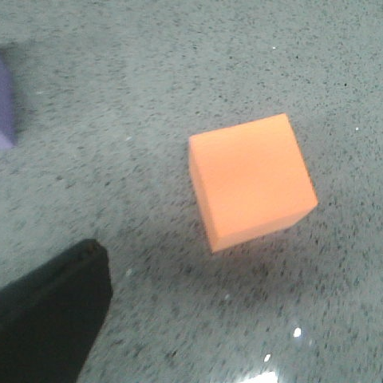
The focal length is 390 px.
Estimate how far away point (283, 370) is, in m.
0.246
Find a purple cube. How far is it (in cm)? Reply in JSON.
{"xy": [2, 99], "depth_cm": 25.0}
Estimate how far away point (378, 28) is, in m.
0.342
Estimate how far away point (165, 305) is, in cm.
24.9
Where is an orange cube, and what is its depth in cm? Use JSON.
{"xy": [251, 179], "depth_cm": 22.1}
